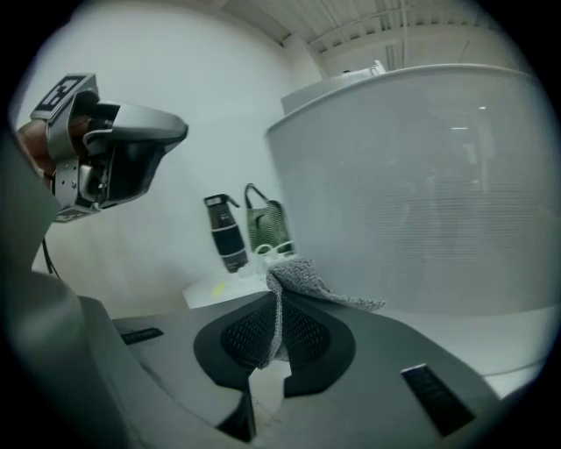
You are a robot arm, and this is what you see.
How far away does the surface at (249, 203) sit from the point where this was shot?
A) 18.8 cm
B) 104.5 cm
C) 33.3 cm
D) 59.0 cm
D) 59.0 cm
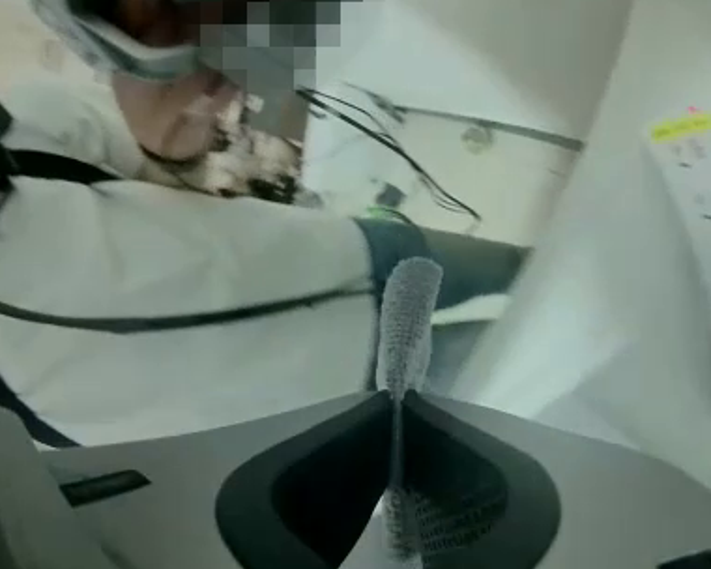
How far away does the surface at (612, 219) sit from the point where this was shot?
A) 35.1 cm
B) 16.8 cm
B) 16.8 cm
